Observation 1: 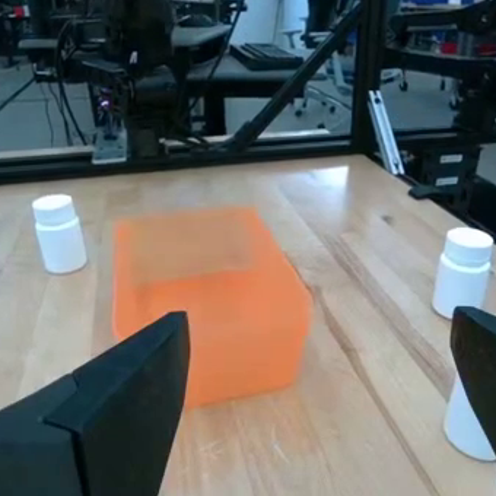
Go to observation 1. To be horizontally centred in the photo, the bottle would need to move left.
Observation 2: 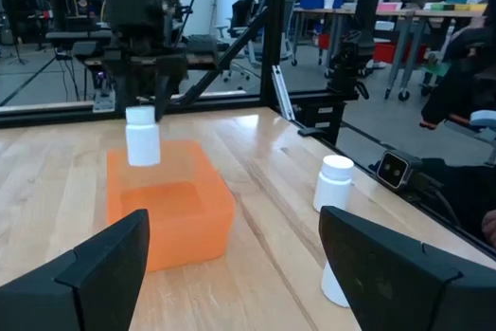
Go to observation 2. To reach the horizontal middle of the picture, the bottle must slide right.
